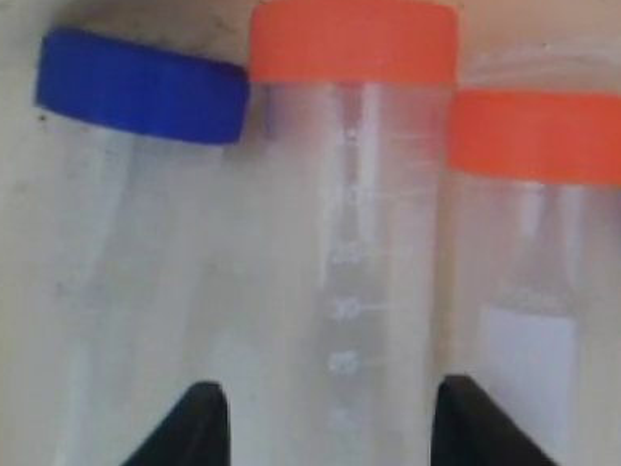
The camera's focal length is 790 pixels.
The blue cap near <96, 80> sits 11.6 centimetres from the camera.
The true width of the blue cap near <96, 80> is 1.3 centimetres.
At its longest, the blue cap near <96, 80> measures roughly 3.2 centimetres.
